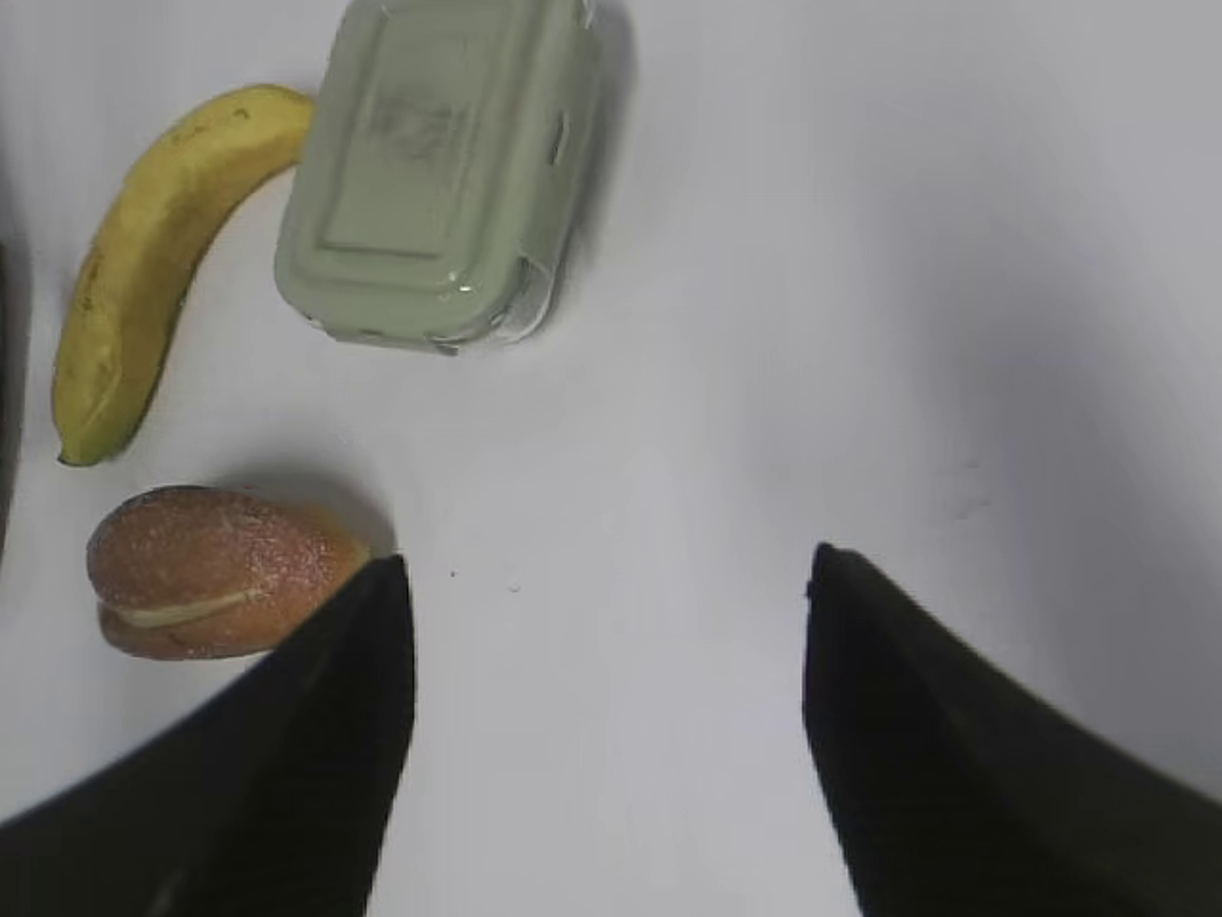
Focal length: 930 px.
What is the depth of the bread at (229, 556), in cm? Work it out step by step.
Physical size ≈ 5.9 cm
Edges: (229, 490), (229, 658)
Size in the image = 658 - 490 = 168 px
Distance from the camera = focal length × physical size / size in the image = 930 × 5.9 / 168 = 32.7 cm
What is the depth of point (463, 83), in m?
0.320
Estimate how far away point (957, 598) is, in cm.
28.1
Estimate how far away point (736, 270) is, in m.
0.331
